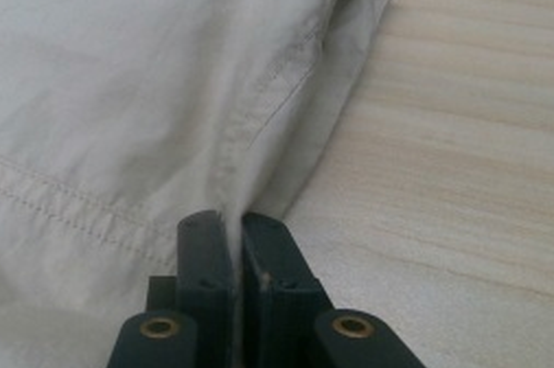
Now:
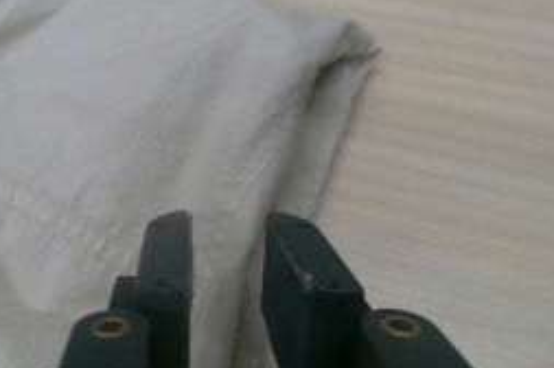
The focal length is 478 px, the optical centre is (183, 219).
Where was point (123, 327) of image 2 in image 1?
on the gripper
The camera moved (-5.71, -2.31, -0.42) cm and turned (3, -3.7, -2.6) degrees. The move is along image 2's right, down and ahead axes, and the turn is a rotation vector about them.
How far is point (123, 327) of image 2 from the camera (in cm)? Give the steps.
Match in image 1: it moves with the camera, so can't triangulate
Depth by eye ≈ 6.8 cm
